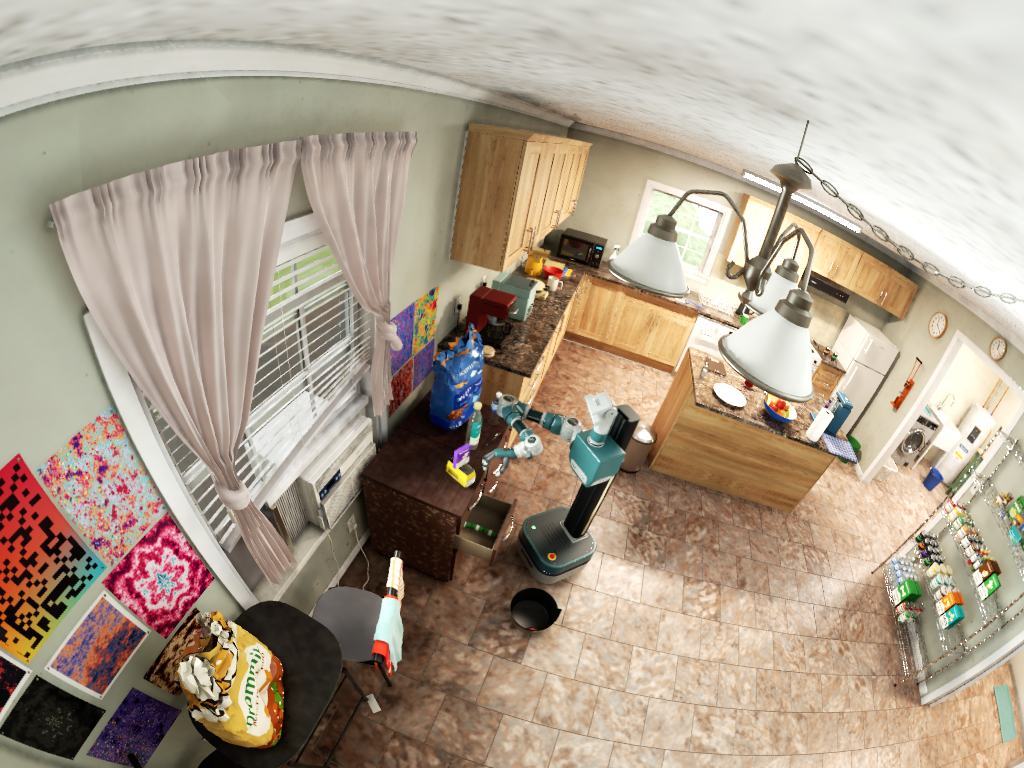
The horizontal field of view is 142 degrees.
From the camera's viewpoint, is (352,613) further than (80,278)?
Yes

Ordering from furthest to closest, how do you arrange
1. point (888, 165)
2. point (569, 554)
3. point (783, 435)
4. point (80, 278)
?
point (783, 435), point (569, 554), point (888, 165), point (80, 278)

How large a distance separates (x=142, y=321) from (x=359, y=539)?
6.498 feet

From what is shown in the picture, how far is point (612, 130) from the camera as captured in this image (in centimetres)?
377.1

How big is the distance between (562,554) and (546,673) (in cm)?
70.2

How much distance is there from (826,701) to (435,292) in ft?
12.231

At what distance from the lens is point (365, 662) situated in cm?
138.2

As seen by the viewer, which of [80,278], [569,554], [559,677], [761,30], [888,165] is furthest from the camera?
[569,554]

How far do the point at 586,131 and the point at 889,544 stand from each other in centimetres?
556.8

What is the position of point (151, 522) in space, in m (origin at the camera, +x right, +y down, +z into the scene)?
(-0.956, 0.367, 0.760)

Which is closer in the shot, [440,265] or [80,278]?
[80,278]

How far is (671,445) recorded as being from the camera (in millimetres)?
3100

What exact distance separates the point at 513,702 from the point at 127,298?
88.45 inches

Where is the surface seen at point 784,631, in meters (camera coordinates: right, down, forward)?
(1.916, 1.740, 2.101)

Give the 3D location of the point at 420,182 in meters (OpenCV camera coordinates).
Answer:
(-0.401, -0.882, 1.637)

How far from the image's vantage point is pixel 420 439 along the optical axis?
2.110 m

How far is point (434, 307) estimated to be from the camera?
7.557ft

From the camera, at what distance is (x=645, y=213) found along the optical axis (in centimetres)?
434.7

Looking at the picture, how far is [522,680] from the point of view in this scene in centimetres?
178.8

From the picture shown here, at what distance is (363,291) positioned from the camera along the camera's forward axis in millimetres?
1415

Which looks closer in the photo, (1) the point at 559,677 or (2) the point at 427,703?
(2) the point at 427,703

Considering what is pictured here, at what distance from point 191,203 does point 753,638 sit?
11.132 feet

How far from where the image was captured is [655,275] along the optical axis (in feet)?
2.289
